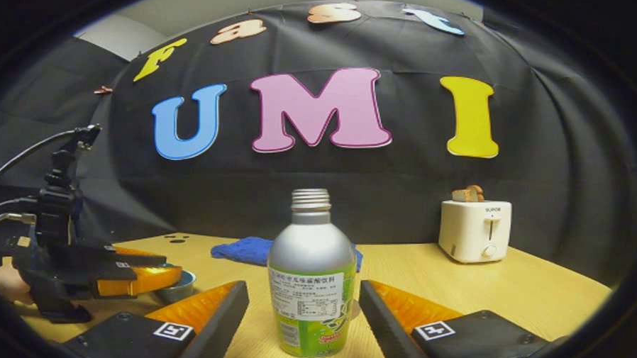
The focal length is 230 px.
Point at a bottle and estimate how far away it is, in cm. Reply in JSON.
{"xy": [311, 254], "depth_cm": 14.2}
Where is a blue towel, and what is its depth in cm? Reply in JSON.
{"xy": [247, 250], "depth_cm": 48.3}
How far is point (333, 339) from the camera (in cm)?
15.6
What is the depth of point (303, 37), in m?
0.51
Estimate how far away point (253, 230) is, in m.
0.64
